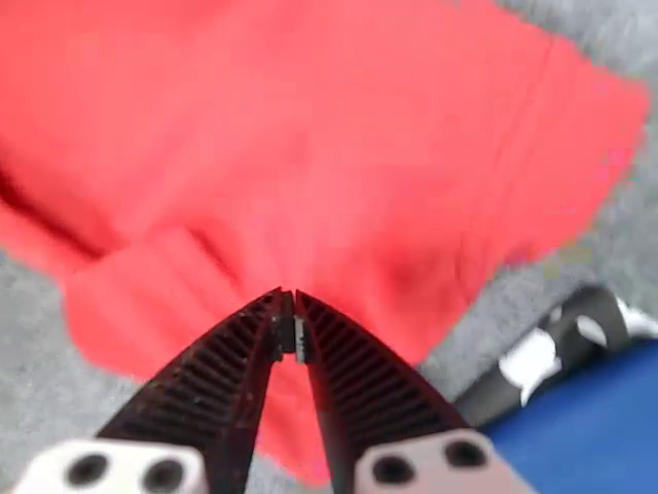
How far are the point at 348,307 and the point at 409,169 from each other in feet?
0.18

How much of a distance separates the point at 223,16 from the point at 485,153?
3.50 inches

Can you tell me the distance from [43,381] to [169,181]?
0.12 metres

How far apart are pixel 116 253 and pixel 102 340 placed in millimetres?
43

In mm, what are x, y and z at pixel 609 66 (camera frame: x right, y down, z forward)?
(83, -50, 135)

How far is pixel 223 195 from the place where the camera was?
15.9 cm

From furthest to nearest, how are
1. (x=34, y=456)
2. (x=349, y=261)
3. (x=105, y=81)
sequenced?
(x=34, y=456) → (x=349, y=261) → (x=105, y=81)

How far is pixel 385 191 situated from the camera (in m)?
0.16

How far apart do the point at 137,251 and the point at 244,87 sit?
7.3 centimetres

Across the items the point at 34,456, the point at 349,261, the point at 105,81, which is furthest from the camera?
the point at 34,456

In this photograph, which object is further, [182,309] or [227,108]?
[182,309]

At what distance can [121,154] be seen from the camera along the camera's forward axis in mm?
155

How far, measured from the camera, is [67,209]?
0.547 ft

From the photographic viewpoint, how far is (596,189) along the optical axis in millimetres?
153

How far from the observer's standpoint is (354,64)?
13.8 cm

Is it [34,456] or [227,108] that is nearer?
[227,108]

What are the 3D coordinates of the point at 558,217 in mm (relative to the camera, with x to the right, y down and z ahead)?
(80, -8, 158)

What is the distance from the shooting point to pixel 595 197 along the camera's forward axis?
0.15 meters

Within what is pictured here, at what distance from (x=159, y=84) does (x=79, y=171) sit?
0.04 m

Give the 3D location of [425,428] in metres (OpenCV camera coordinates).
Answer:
(0.018, 0.033, 0.082)

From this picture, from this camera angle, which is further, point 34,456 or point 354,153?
point 34,456

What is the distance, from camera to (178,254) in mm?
170

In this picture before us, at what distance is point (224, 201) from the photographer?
0.524 ft
